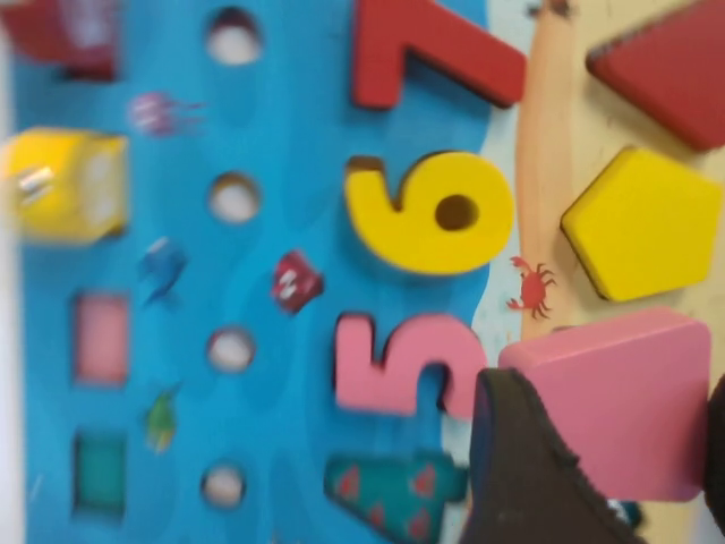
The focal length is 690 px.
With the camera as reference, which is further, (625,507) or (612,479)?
(625,507)

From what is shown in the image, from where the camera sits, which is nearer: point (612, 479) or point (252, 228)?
point (612, 479)

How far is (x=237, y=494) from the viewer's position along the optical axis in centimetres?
18.4

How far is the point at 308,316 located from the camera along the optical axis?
0.564ft

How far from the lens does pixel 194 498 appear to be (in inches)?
7.24

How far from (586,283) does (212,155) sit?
96 millimetres

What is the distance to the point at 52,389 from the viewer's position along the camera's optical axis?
177mm

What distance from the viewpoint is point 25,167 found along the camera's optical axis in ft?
0.457

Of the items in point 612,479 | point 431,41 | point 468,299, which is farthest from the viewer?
point 468,299

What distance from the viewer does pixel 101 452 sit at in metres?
0.181

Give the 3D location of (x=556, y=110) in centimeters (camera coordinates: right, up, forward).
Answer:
(4.5, 3.9, 16.1)

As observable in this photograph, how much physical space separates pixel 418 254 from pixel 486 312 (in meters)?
0.025

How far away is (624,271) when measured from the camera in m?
0.163

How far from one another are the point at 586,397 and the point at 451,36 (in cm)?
8.3

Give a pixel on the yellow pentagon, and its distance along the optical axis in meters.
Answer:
(641,222), 0.160 meters

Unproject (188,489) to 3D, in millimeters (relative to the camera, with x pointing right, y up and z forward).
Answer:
(-46, -56, 183)

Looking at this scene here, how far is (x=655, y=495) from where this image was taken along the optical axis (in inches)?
4.66

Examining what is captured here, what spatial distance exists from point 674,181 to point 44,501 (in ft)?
0.582
